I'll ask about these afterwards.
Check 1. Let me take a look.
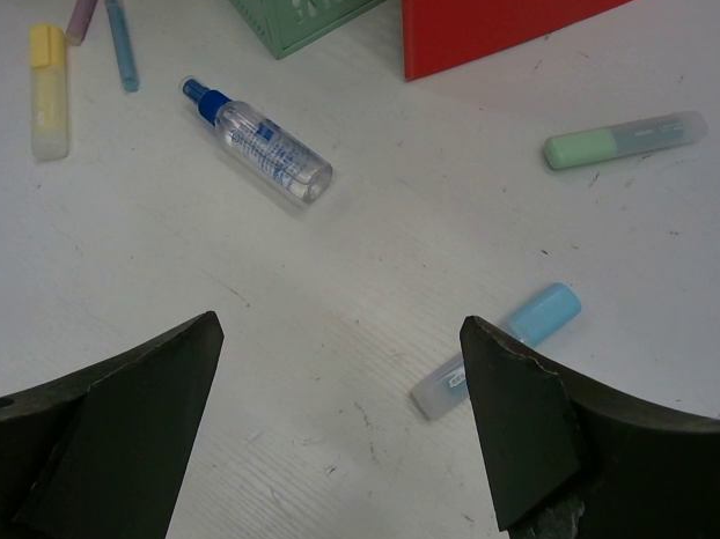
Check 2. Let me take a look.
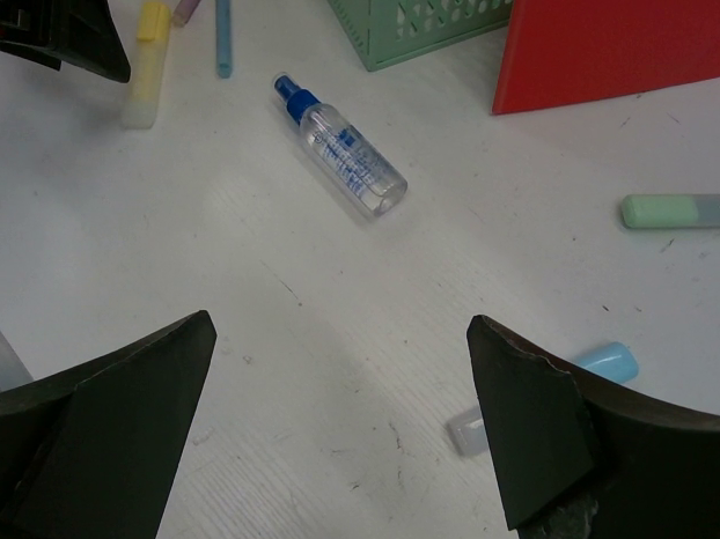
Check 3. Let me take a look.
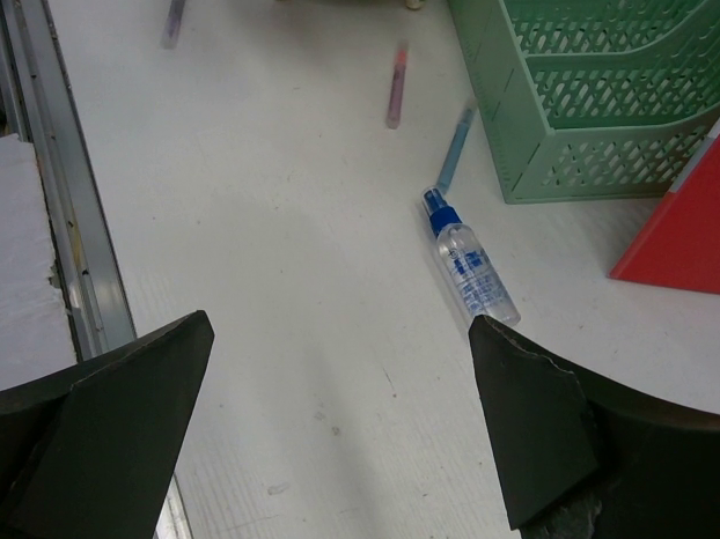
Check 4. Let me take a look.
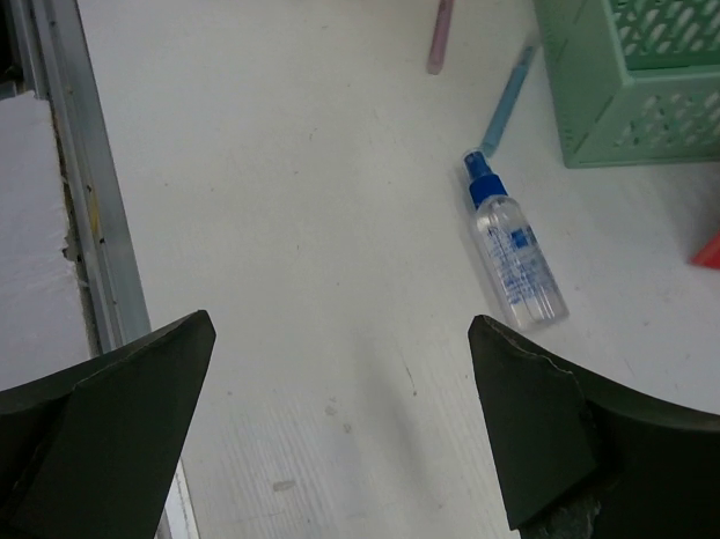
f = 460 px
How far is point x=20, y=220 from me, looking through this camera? 0.350m.
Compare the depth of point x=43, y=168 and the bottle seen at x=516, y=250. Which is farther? Point x=43, y=168.
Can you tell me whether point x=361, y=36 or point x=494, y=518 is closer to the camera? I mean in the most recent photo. Point x=494, y=518.
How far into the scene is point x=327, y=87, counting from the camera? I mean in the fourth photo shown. 0.373m.
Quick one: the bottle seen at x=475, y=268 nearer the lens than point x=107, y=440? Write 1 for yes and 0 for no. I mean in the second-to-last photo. 0
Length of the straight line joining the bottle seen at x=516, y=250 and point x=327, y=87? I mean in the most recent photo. 0.205m.
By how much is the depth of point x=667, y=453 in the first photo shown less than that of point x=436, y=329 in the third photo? 0.295m.
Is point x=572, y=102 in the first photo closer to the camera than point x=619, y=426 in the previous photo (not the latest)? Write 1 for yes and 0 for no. 0
